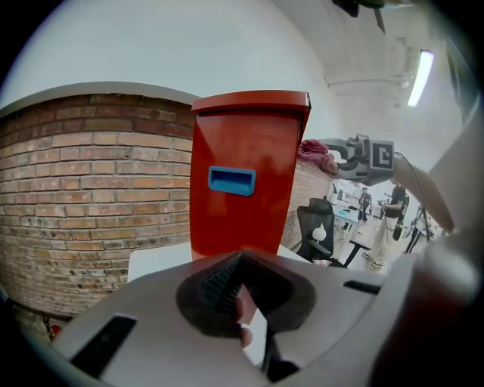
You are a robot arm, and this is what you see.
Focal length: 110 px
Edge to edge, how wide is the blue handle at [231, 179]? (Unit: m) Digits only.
0.037

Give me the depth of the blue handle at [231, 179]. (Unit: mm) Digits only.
173

